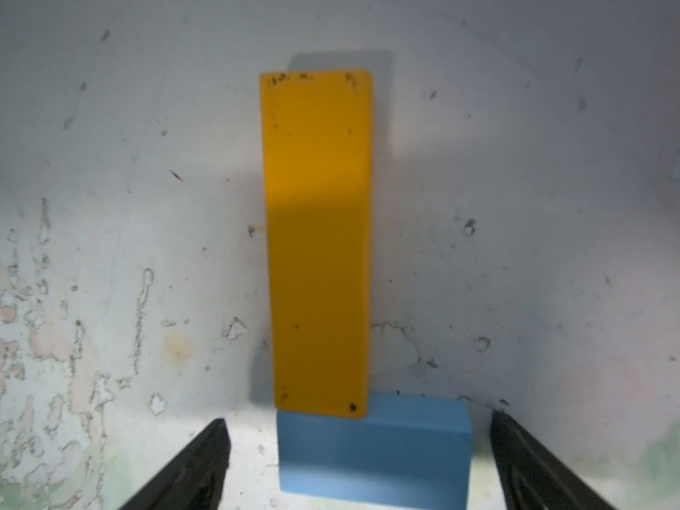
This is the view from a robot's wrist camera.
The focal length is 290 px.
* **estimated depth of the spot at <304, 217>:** 8 cm
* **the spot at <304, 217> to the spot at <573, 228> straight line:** 8 cm
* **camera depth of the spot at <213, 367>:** 11 cm
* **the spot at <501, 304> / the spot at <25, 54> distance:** 18 cm
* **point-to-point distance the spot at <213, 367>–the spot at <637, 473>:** 15 cm
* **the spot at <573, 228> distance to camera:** 8 cm
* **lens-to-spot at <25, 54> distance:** 10 cm
